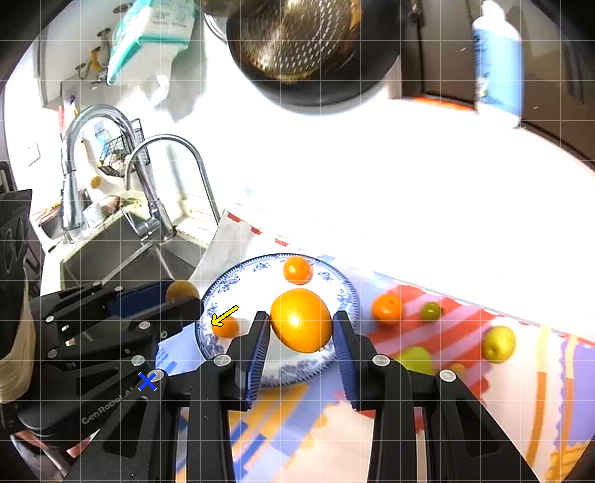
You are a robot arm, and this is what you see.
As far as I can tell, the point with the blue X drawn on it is 5.8 cm from the camera.
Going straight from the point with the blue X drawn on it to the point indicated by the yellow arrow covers 22.3 cm.
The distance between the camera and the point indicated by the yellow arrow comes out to 26.9 cm.
